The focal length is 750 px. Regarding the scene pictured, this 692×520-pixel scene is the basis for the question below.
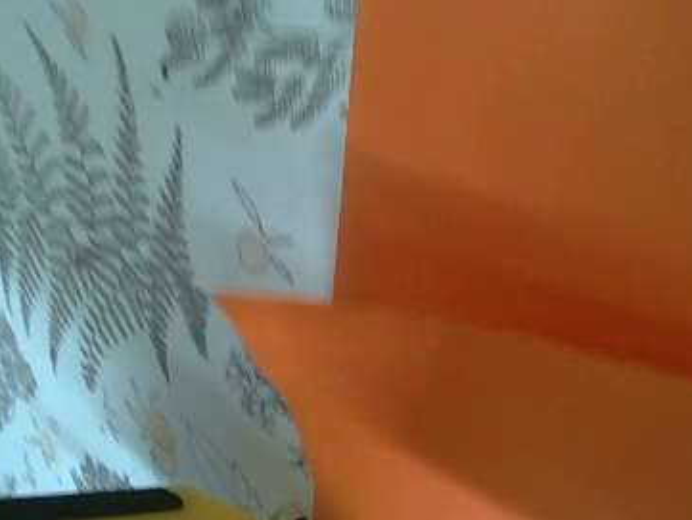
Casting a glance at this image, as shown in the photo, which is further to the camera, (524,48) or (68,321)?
(68,321)

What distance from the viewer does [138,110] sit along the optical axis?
0.159 meters

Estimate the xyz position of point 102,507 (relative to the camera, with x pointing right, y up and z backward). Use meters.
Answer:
(-0.044, -0.045, -0.132)

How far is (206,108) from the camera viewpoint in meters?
0.143

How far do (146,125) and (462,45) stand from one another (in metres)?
0.081

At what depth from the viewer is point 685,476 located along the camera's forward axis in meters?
0.092

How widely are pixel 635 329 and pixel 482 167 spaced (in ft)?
0.094

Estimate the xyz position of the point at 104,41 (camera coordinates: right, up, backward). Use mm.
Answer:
(-53, 48, -163)

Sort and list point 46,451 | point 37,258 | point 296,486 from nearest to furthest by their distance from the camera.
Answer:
point 296,486 → point 37,258 → point 46,451

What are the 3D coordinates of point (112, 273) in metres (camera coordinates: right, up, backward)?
(-0.059, -0.003, -0.184)

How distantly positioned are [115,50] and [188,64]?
0.027 meters

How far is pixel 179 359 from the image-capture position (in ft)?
0.560

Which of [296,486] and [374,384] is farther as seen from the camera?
[296,486]

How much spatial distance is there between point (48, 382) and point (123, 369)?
5.4 centimetres

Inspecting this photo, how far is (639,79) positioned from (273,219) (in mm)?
69

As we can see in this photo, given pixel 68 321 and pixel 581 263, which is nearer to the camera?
pixel 581 263

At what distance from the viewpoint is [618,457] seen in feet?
0.319

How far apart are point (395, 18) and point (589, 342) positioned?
5.2 cm

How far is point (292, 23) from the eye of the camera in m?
0.123

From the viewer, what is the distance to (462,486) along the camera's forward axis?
0.381 ft

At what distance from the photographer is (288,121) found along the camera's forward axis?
0.128 m

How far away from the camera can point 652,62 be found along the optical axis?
8.6 centimetres

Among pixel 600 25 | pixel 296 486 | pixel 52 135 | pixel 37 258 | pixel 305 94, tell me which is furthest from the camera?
pixel 37 258
